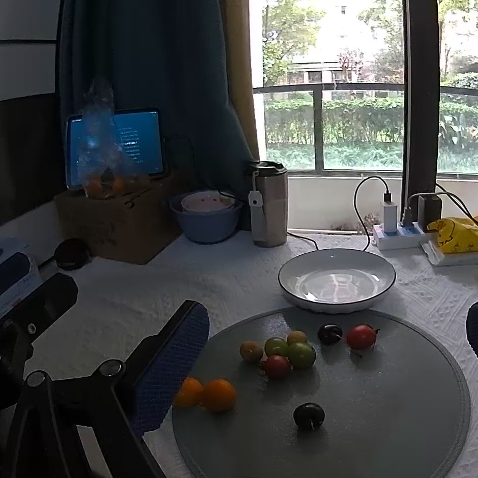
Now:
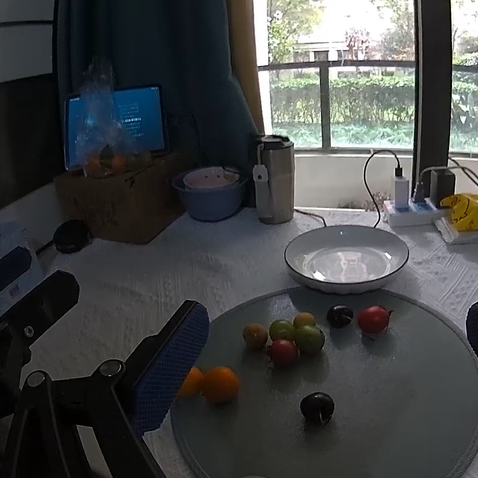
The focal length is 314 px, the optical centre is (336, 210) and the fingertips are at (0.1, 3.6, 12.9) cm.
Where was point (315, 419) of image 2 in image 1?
[307, 426]
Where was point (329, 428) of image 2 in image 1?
[320, 435]
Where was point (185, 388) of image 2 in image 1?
[184, 398]
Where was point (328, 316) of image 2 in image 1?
[319, 334]
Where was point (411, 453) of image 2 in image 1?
[395, 458]
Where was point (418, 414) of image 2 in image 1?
[402, 422]
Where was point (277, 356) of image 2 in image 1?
[271, 370]
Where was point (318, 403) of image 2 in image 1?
[309, 413]
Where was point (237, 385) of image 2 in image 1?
[233, 396]
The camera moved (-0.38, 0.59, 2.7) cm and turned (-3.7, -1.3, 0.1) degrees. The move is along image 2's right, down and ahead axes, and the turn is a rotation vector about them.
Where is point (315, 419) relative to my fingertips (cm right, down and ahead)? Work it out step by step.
Same point in image 1: (307, 426)
Lens distortion: too large to triangulate
Depth by eye ≈ 22.2 cm
Right of the camera ≈ -1.8 cm
Down from the camera ≈ 17.6 cm
Offset = (right, down, depth) - fingertips = (-1.8, 17.6, 22.2) - (0.1, 3.6, 12.9) = (-1.9, 14.0, 9.3) cm
Would the fingertips close on that exact spot? no
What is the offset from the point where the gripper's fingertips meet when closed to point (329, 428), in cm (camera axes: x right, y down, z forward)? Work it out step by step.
Same point in image 1: (320, 435)
Lens distortion: too large to triangulate
Depth by eye ≈ 22.1 cm
Right of the camera ≈ -0.6 cm
Down from the camera ≈ 18.7 cm
Offset = (right, down, depth) - fingertips = (-0.6, 18.7, 22.1) - (0.1, 3.6, 12.9) = (-0.7, 15.1, 9.2) cm
Would the fingertips close on that exact spot? no
